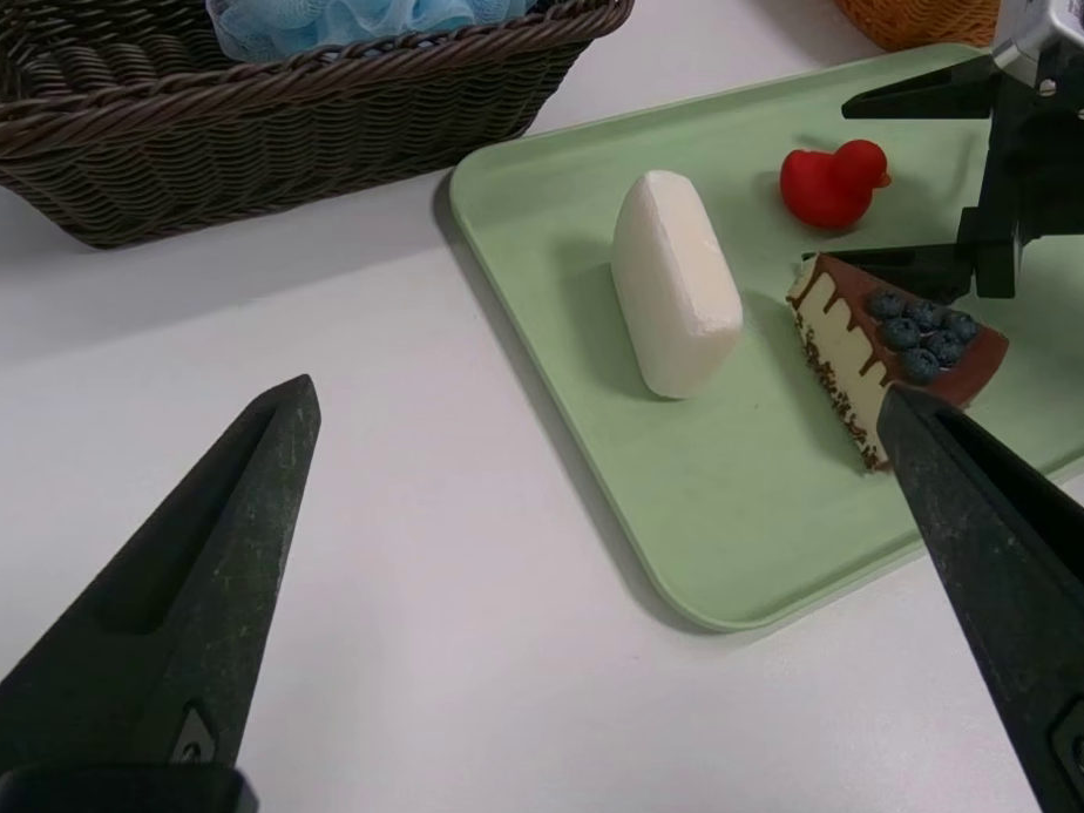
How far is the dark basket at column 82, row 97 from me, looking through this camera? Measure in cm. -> 25.4 centimeters
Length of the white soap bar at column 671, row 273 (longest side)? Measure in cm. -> 9.2 centimeters
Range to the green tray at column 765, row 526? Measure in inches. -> 12.5 inches
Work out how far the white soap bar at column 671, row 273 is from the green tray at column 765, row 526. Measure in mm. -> 112 millimeters
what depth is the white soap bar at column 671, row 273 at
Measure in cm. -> 30.3 centimeters
